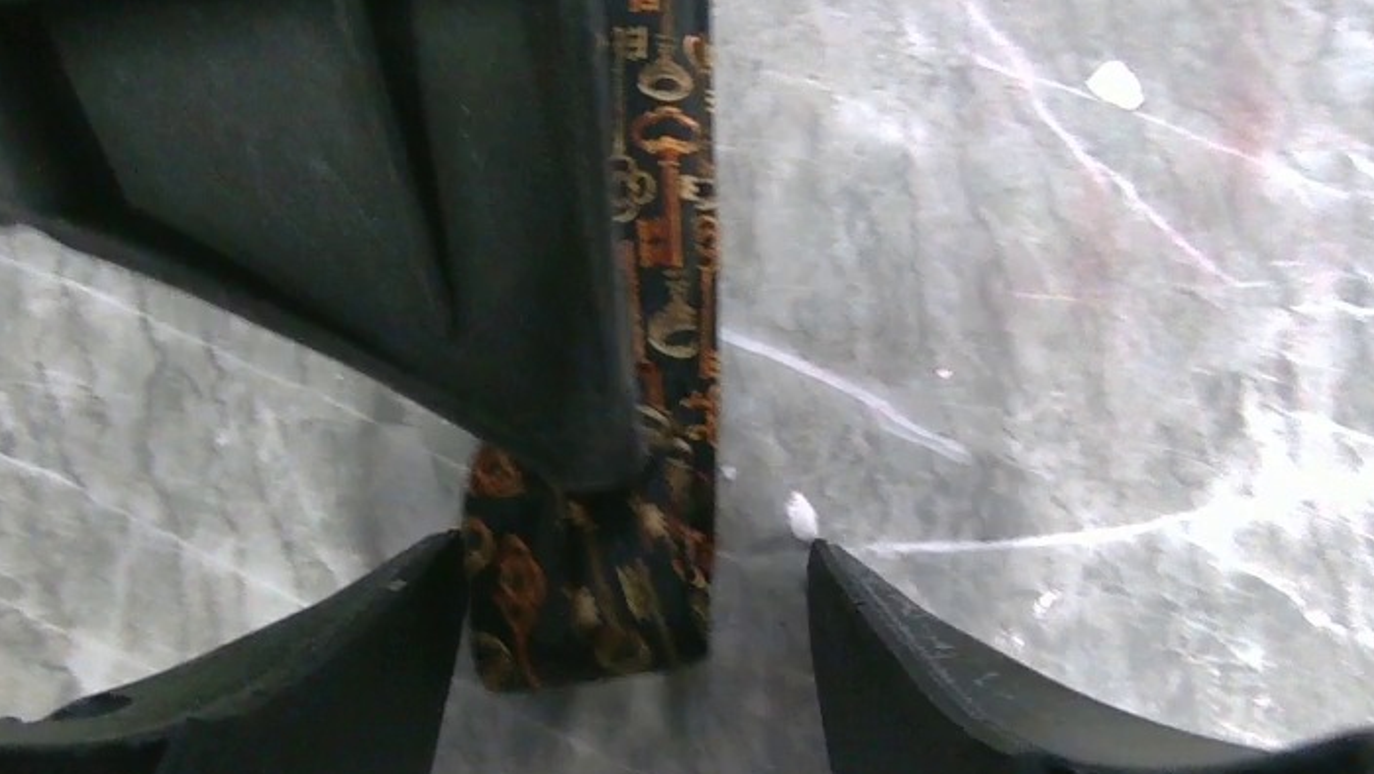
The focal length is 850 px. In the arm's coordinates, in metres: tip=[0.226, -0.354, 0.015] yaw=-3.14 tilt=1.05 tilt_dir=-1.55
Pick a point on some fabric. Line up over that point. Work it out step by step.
Fabric: at (589, 564)
Going straight down, the gripper lands at: (636, 560)
Error right in the picture ~ -0.006 m
Error up in the picture ~ -0.001 m
Picture right, in the arm's axes = (cos(yaw), sin(yaw)) = (cos(-3.14), sin(-3.14)) = (-1.000, -0.002)
Picture up, in the arm's axes = (-sin(yaw), cos(yaw)) = (0.002, -1.000)
Move = error right * picture right + error up * picture up = -0.006 * (-1.000, -0.002) + (-0.001) * (0.002, -1.000) = (0.006, 0.001) m
Goal = tip + move = (0.226, -0.354) + (0.006, 0.001) = (0.232, -0.353) m
Distance to move = sqrt(0.006**2 + 0.001**2) = 0.006 m
Lined up to begin with (within 0.02 m)? 0.006 < 0.02, so yes
